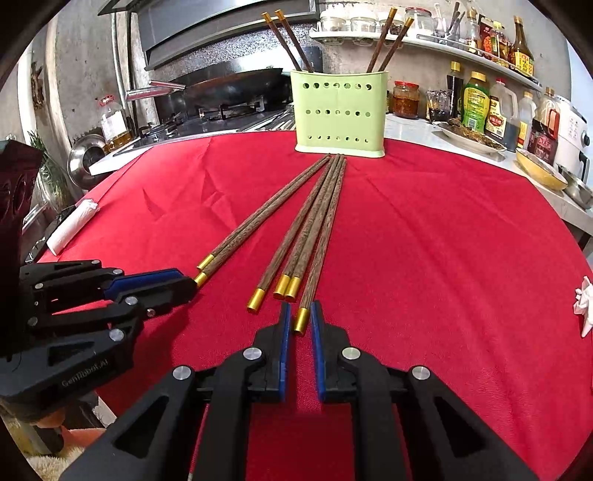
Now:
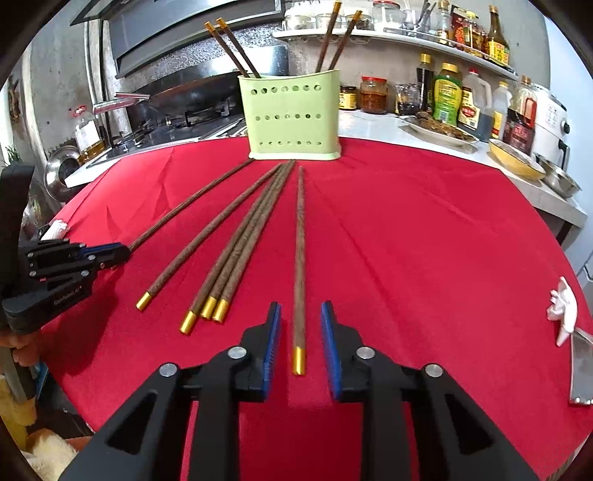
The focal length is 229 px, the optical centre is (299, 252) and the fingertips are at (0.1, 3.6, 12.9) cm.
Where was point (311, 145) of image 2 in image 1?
[359, 142]
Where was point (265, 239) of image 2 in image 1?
[329, 223]
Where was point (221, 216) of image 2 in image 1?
[280, 200]
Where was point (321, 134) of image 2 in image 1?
[370, 132]
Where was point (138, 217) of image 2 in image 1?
[183, 200]
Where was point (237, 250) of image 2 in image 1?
[305, 231]
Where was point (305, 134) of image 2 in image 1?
[354, 130]
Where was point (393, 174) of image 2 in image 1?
[437, 175]
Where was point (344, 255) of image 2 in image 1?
[405, 244]
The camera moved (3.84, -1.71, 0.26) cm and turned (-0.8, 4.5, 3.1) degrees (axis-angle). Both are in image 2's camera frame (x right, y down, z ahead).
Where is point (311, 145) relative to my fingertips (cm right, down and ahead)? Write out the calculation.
Same point in image 1: (359, 142)
Lens distortion: too large to triangulate
Depth ≈ 30.1 cm
Right of the camera ≈ 1.8 cm
Down from the camera ≈ -15.4 cm
From the fingertips = (right, down, depth) - fingertips = (1.8, -15.4, 30.1) - (0.1, 3.6, 12.9) = (1.7, -19.0, 17.2) cm
If I closed now, would that point be between the fingertips? no
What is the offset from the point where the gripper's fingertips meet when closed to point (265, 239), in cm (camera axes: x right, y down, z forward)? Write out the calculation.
Same point in image 1: (329, 223)
Lens distortion: small
Without the rotation = (329, 223) rotated by (0.8, -4.5, -3.1) degrees = (309, 219)
Shift in x = 309 - 265 = 44 px
Pixels from centre = 309 - 299 = 10 px
Depth = (focal length × move right - pixels from centre × move ahead) / shift = (229 × 3.84 - 10 × 0.26) / 44 = (879.36 - 2.6) / 44 = 876.76 / 44 = 19.9 cm
Right of the camera = (x - centre x) × depth / focal length = (265 - 299) × 19.9 / 229 = -3.0 cm
Down from the camera = (y - centre y) × depth / focal length = (239 - 252) × 19.9 / 229 = -1.1 cm
From the fingertips = (right, down, depth) - fingertips = (-3.0, -1.1, 19.9) - (0.1, 3.6, 12.9) = (-3.1, -4.7, 7.0) cm
If I closed now, would that point be between the fingertips? no
